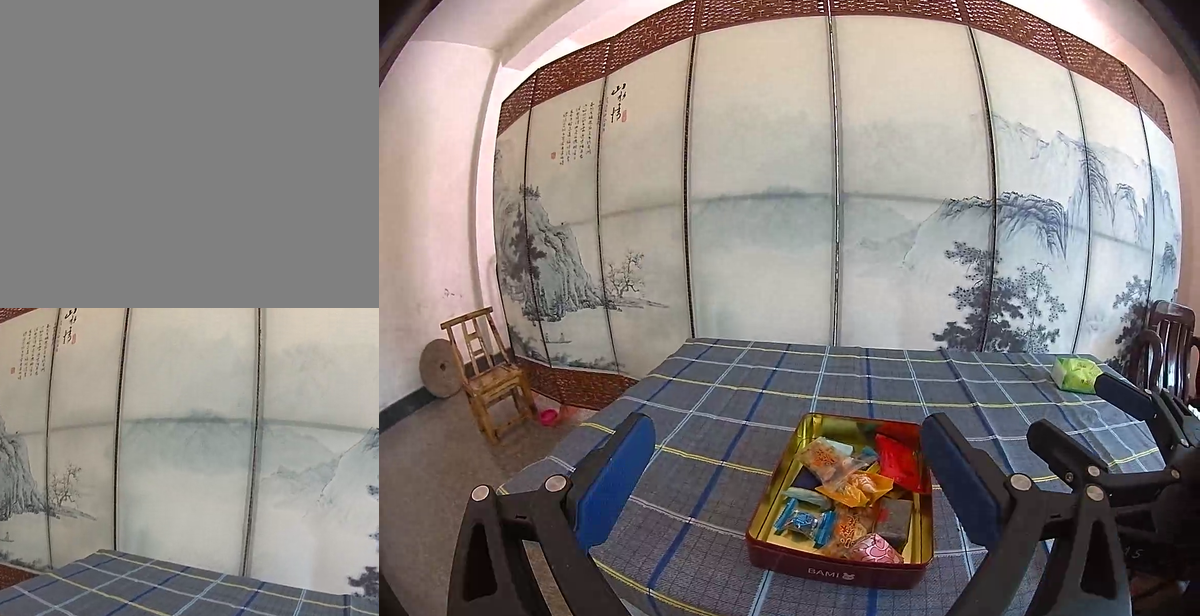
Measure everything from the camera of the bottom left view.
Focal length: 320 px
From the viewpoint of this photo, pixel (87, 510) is one hundred twenty-two centimetres away.
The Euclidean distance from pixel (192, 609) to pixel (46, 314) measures one hundred fifty-six centimetres.
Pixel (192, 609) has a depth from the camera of fifty-six centimetres.
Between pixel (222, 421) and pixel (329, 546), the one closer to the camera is pixel (329, 546).
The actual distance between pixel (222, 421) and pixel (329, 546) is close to forty-eight centimetres.
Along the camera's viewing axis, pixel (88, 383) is one hundred twenty-three centimetres out.
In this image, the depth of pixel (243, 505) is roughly ninety-two centimetres.
